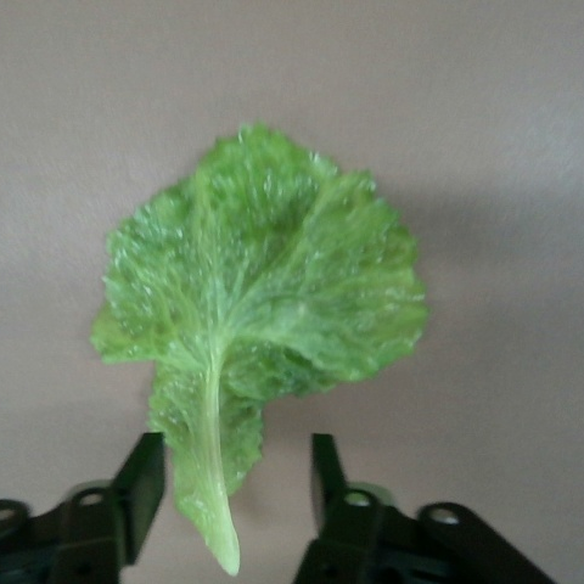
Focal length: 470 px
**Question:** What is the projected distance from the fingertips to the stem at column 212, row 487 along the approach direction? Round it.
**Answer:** 3 centimeters

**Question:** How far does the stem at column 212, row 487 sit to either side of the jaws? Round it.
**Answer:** 1 centimeter left

